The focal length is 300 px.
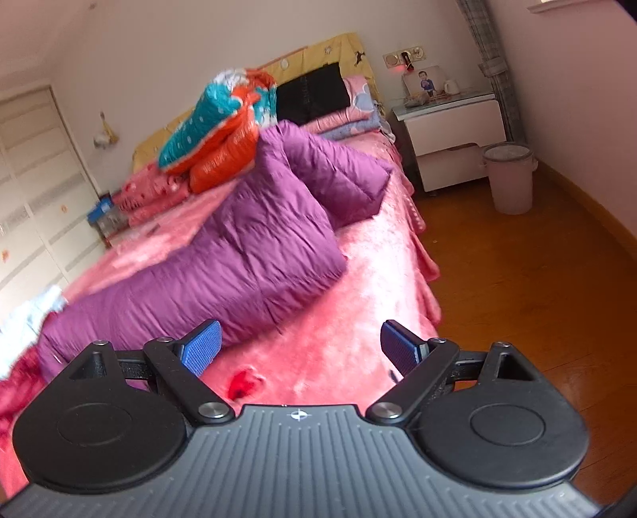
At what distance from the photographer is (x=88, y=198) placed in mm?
2140

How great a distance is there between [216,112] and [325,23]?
83.4cm

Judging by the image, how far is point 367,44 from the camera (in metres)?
1.28

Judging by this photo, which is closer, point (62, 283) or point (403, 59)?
point (403, 59)

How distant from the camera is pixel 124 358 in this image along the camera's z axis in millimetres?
80

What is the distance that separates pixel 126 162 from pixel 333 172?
2.56 m

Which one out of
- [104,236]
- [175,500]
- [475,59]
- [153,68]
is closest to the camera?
[175,500]

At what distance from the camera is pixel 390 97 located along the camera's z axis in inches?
56.37

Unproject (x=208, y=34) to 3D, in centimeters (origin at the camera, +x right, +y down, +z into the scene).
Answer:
(-67.7, -149.4, 140.7)

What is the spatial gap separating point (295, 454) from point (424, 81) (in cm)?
175.3

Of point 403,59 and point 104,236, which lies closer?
point 403,59

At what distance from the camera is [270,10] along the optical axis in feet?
4.13

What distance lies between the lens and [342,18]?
121.4 centimetres

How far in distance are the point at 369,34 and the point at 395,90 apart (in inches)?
14.37

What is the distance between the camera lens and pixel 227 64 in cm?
152.5

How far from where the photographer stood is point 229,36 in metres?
1.40

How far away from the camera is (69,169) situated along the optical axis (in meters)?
1.96

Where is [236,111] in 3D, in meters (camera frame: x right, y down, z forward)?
(-0.349, -0.703, 1.214)

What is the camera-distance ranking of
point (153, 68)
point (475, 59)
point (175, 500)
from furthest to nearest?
point (153, 68), point (475, 59), point (175, 500)

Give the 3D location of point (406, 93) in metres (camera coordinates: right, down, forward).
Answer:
(0.530, -0.945, 1.394)

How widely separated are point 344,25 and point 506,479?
1820 mm

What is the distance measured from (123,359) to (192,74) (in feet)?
7.09
